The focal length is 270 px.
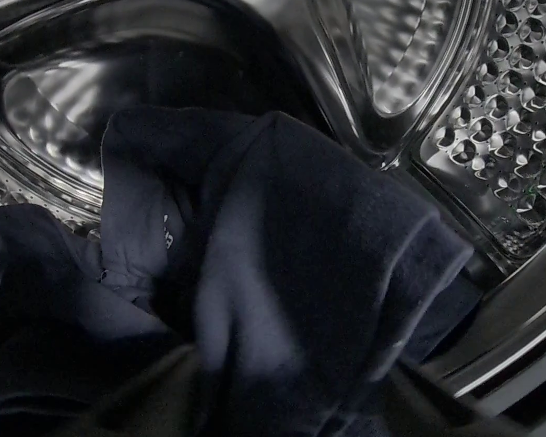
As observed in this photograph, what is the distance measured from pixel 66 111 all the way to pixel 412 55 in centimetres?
32.8

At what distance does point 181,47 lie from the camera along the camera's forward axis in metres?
0.17

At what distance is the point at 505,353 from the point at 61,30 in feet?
1.03

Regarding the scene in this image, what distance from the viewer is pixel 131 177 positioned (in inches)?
4.75

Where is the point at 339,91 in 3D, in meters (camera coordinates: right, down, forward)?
(0.057, -0.110, 0.215)

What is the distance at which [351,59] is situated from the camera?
0.649 feet

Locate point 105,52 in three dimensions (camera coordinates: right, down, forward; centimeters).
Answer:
(-12.5, -12.1, 16.1)

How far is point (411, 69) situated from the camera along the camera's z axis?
0.24 meters

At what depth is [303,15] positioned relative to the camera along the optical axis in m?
0.16

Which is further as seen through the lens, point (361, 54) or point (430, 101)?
point (430, 101)

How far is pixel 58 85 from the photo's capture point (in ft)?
0.55

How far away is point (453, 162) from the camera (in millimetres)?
238

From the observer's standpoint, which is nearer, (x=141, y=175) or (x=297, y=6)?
(x=141, y=175)

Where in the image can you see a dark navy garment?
(281,252)

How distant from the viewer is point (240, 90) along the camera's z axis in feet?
0.67

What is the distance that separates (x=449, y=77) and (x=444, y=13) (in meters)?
0.07

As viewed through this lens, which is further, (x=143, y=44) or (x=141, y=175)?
(x=143, y=44)

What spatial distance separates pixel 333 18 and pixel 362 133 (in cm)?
12.2
